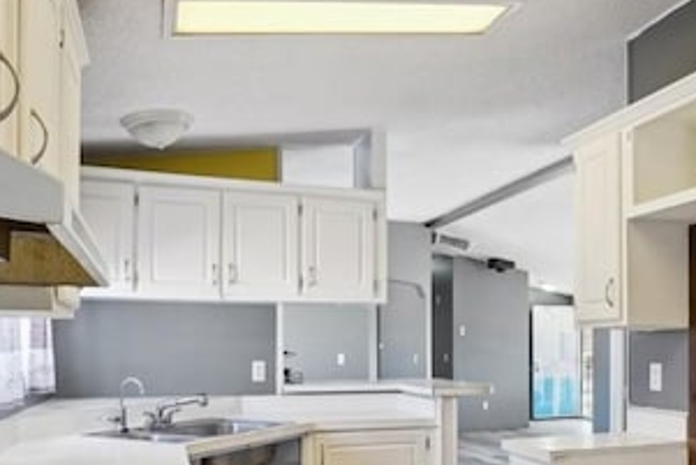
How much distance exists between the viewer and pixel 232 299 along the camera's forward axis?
415 centimetres

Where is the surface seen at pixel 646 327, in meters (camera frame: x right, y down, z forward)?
(1.15, 0.36, 2.73)

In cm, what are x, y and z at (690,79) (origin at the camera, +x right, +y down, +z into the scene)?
(111, -49, 236)

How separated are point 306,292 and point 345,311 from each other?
183cm

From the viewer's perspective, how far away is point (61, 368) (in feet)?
13.3

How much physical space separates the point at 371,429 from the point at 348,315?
7.77 ft

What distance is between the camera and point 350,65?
347 centimetres

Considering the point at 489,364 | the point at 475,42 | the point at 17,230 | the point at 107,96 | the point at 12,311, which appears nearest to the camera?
the point at 17,230

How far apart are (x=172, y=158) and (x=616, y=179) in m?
2.99

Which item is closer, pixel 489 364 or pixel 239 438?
pixel 239 438

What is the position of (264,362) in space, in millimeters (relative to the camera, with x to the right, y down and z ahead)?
(-469, 759, 4358)

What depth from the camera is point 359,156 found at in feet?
15.3

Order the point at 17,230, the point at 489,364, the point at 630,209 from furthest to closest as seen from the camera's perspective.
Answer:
the point at 489,364, the point at 630,209, the point at 17,230

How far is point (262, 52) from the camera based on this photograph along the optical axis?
131 inches

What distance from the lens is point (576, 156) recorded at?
3.01 m

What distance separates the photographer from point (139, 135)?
416 centimetres

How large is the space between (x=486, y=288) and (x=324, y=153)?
18.3ft

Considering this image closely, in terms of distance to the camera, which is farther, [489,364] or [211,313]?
[489,364]

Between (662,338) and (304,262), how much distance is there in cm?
205

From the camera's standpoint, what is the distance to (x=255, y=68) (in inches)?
138

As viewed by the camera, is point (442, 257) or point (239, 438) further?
point (442, 257)

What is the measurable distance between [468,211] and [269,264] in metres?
3.42

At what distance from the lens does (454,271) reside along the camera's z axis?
1000 cm
